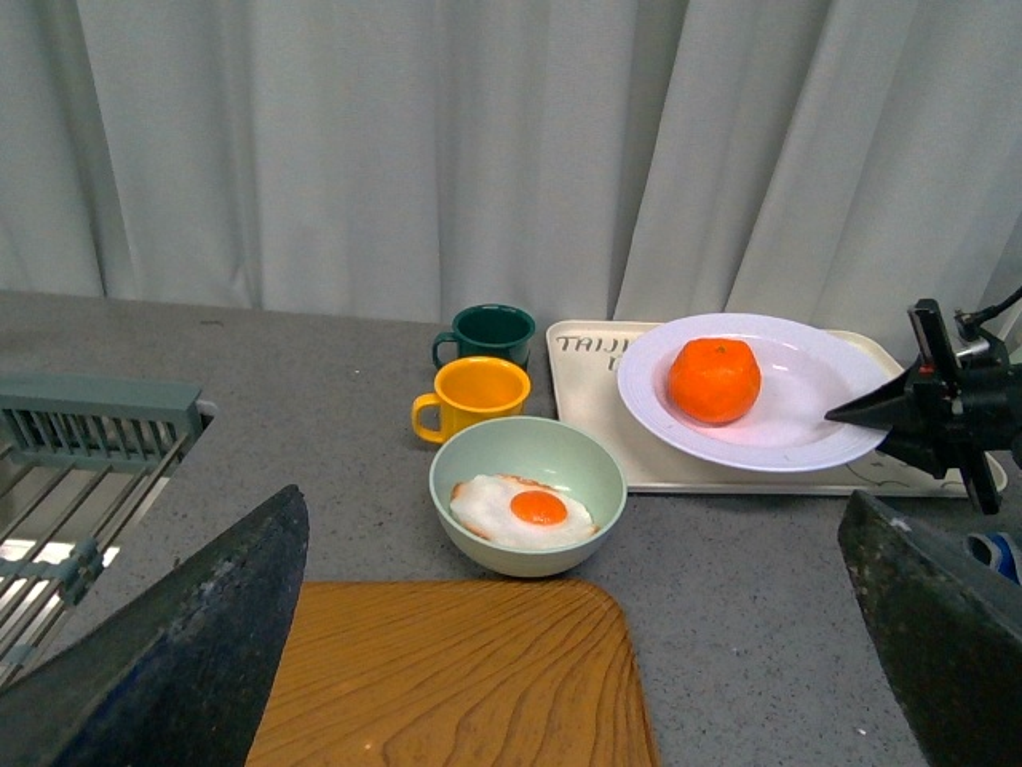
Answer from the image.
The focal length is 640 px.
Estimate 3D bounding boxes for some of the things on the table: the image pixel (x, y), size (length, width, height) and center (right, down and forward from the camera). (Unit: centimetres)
- light green bowl: [550, 451], [13.0, 12.8, 5.4], [1.2, 8.8, 44.7] cm

